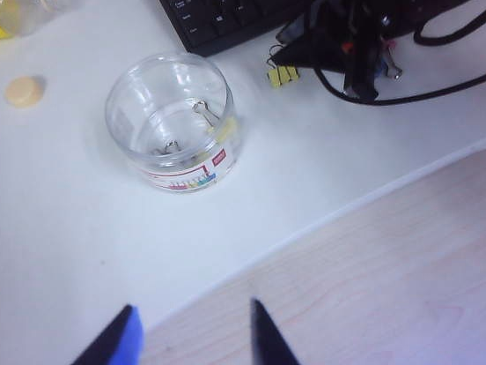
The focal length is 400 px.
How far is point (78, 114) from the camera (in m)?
0.400
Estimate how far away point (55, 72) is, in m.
0.431
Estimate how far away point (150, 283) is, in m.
0.312
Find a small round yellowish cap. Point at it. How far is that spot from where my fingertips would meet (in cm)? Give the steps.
Where the fingertips would meet: pixel (194, 315), depth ~ 9.5 cm
Small round yellowish cap: pixel (24, 92), depth ~ 40.8 cm
Forward = object depth - fingertip depth = 40.8 - 9.5 = 31.3 cm
Right of the fingertips ~ -20.3 cm
Down from the fingertips ~ -10.1 cm
Distance = sqrt(forward**2 + right**2 + down**2) = sqrt(31.3**2 + (-20.3)**2 + (-10.1)**2) = 38.6 cm
